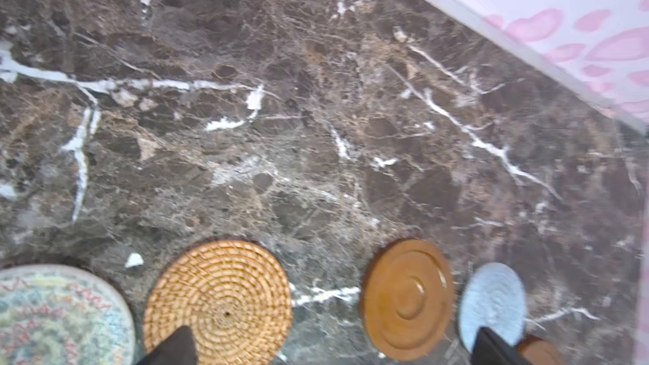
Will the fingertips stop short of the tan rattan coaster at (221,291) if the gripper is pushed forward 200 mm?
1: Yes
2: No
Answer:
2
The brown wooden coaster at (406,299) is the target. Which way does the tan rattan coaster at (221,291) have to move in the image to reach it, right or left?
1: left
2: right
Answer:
2
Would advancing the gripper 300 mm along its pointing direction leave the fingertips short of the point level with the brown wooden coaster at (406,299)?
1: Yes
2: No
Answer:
2
